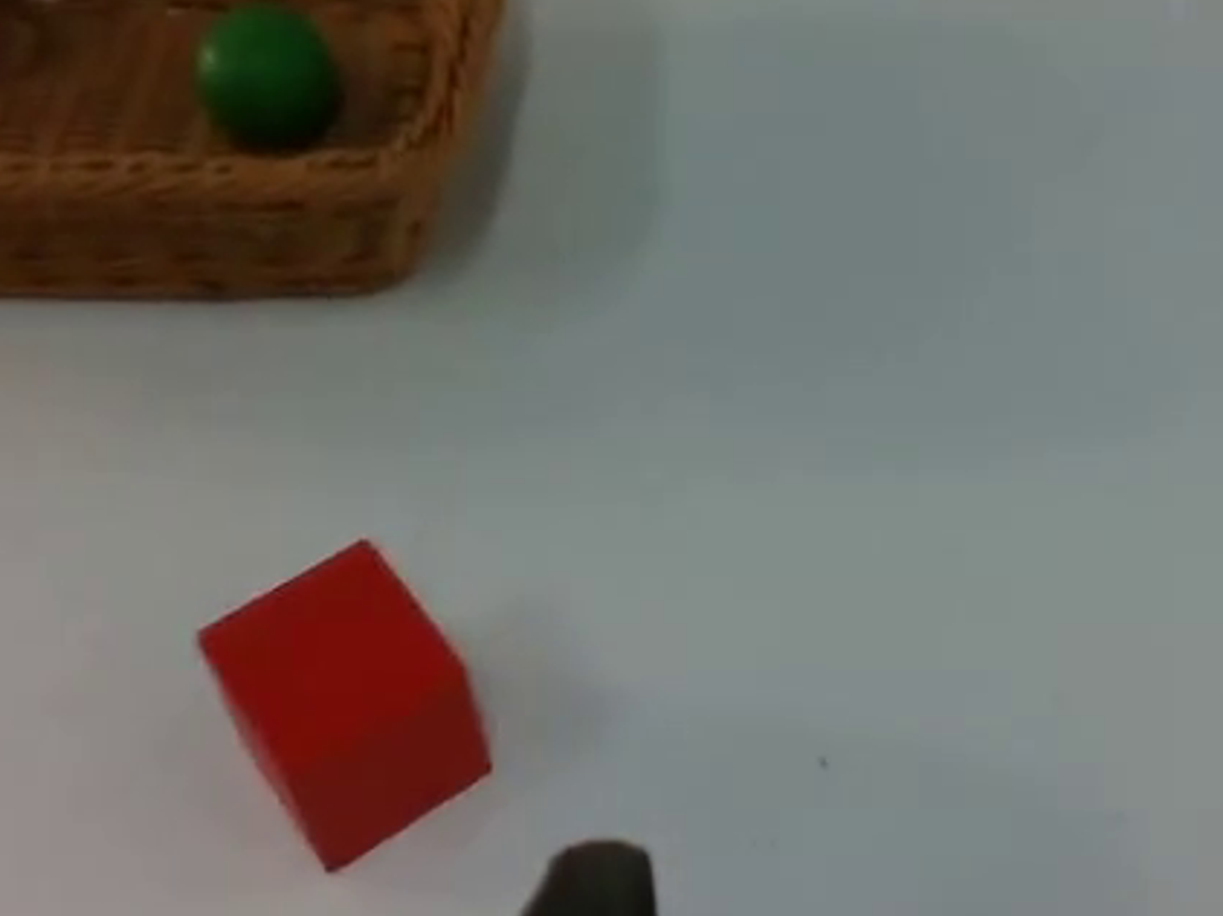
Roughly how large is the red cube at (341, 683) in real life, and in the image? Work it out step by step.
Actual size ≈ 6.5 cm
Edges: (280, 587), (423, 812)
Size in the image = √((423 − 280)² + (812 − 587)²) = 267 px
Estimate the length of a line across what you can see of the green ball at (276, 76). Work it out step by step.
Actual size ≈ 4.2 cm
Edges: (198, 76), (337, 76)
Size in the image = 337 − 198 = 139 px
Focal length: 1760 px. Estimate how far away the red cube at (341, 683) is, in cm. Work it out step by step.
Distance = focal length × actual size ÷ size in the image = 1760 × 6.5 ÷ 267 = 42.8 cm
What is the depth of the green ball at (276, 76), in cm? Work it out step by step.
Distance = focal length × actual size ÷ size in the image = 1760 × 4.2 ÷ 139 = 53.2 cm
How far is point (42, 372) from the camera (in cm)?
54.0
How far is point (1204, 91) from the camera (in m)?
0.617
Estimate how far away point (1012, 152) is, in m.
0.599
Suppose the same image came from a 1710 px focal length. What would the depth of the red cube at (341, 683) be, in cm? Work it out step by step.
Distance = focal length × actual size ÷ size in the image = 1710 × 6.5 ÷ 267 = 41.6 cm
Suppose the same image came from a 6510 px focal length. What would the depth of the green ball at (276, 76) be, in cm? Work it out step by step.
Distance = focal length × actual size ÷ size in the image = 6510 × 4.2 ÷ 139 = 196.7 cm
